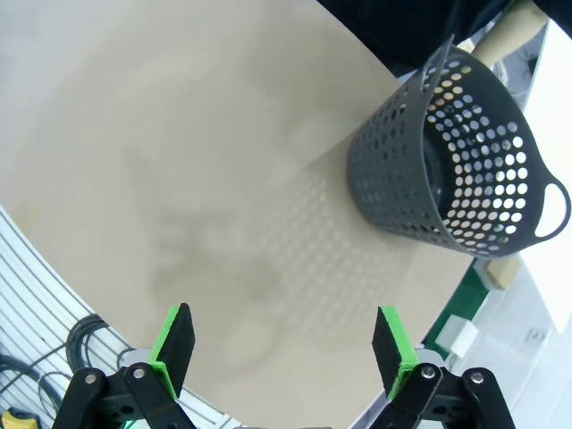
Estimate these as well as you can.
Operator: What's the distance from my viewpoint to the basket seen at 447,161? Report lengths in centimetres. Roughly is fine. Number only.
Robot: 50
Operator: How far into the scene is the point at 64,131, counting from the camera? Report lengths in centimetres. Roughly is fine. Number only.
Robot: 36
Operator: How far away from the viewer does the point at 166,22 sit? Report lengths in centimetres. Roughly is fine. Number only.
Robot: 40
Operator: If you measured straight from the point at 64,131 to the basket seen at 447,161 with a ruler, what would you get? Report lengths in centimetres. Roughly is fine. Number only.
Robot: 60
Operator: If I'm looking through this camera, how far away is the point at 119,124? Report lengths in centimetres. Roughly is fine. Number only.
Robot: 38
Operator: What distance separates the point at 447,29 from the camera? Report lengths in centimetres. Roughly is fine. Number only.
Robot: 42
